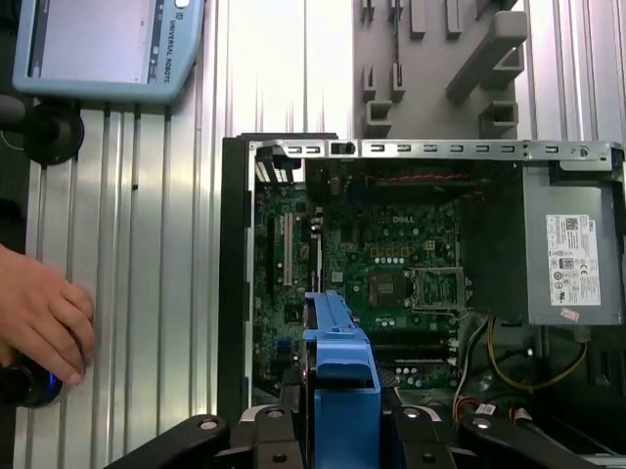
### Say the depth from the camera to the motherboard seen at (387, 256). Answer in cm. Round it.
47 cm

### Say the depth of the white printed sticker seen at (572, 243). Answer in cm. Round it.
33 cm

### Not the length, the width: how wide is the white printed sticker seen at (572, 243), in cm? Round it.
4 cm

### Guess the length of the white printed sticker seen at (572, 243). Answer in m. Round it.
0.08 m

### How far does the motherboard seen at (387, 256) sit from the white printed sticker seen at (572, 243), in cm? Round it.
19 cm

